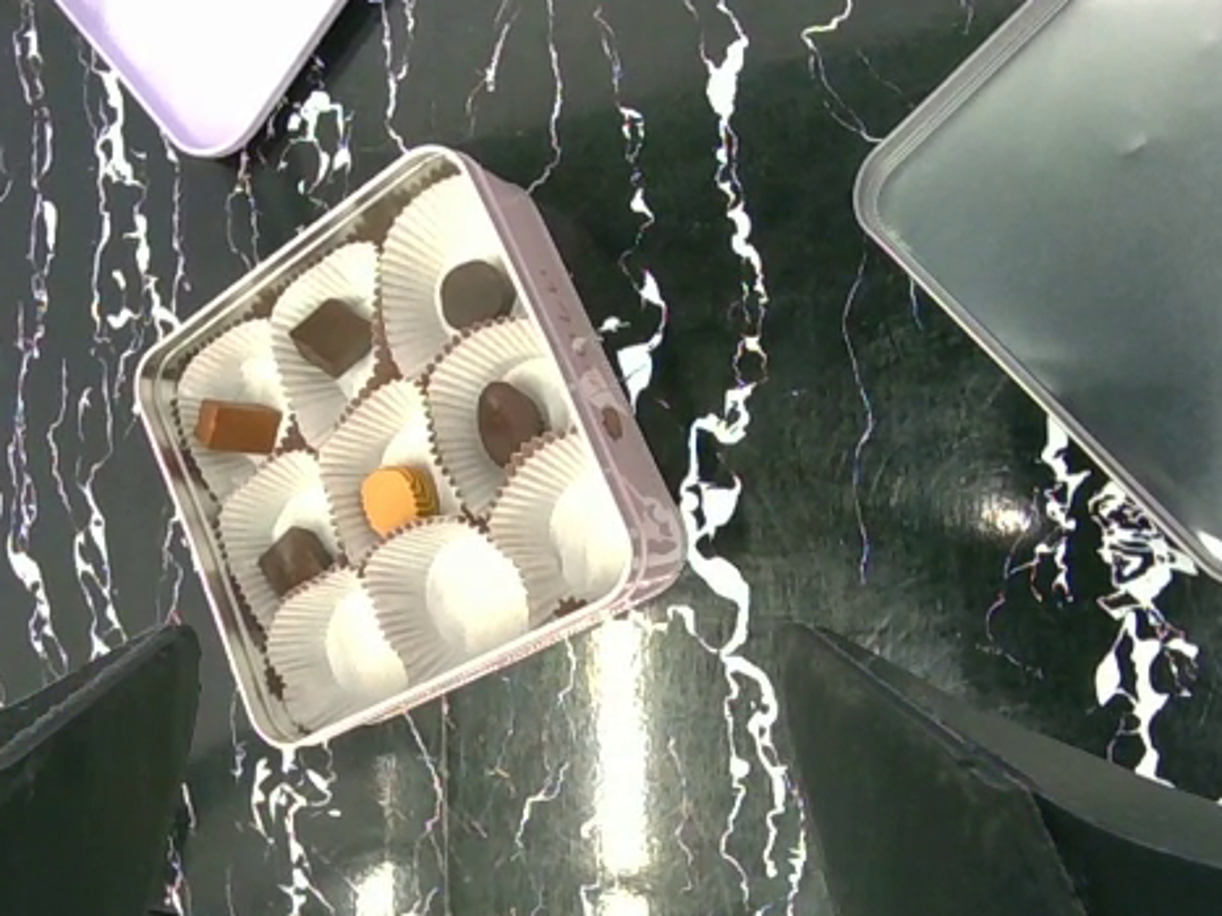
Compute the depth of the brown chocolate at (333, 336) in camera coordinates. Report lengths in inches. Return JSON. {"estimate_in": 17.2}
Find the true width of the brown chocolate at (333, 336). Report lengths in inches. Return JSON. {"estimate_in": 1.1}
